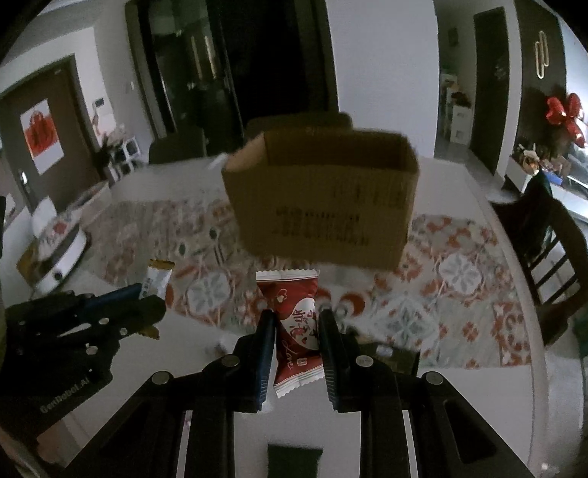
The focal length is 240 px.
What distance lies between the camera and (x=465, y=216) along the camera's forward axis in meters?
0.368

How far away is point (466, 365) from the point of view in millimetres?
183

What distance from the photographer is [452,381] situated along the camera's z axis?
0.175 m

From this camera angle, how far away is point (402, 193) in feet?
0.716

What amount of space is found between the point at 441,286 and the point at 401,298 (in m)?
0.066

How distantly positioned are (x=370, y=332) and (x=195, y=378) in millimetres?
222

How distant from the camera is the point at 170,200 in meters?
0.583

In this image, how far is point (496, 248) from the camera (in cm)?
29.6

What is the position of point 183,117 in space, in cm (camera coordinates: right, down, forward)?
(-91.9, -103.0, 162.4)

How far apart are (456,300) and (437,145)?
3145 millimetres

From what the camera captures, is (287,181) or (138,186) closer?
(287,181)

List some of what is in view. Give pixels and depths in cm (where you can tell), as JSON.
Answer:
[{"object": "red heart-print snack packet", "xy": [295, 318], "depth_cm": 10.4}, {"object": "cardboard box", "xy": [324, 204], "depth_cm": 25.9}, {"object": "dark green packet", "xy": [293, 467]}, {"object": "white appliance", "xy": [60, 253]}]

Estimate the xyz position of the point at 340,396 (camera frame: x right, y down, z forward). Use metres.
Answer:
(0.015, 0.050, 0.062)

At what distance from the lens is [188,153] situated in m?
0.840

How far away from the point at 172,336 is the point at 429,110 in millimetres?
1492

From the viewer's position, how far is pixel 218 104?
1.489m

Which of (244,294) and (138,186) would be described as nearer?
(244,294)

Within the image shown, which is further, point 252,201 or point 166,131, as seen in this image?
point 166,131
